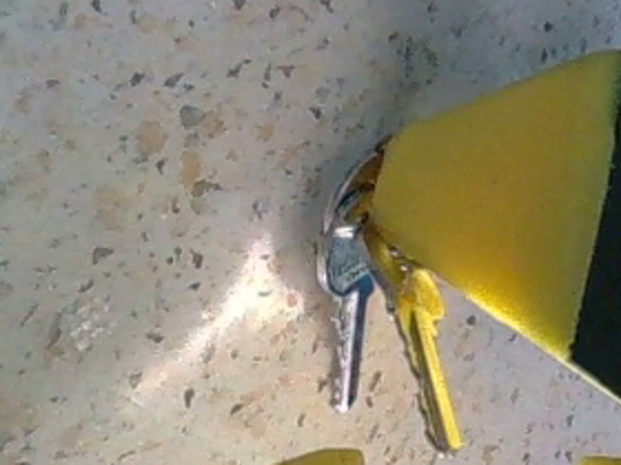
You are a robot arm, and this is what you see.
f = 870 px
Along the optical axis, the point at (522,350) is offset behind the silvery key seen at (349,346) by 1.5 inches.
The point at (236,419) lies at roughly 5.0 inches from the camera.
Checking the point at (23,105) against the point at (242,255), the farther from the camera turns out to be the point at (242,255).
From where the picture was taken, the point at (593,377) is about 3.6 inches away.
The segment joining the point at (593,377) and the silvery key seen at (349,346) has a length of 2.2 inches.
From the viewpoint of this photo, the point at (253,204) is 4.7 inches away.
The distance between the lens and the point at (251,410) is 5.1 inches.
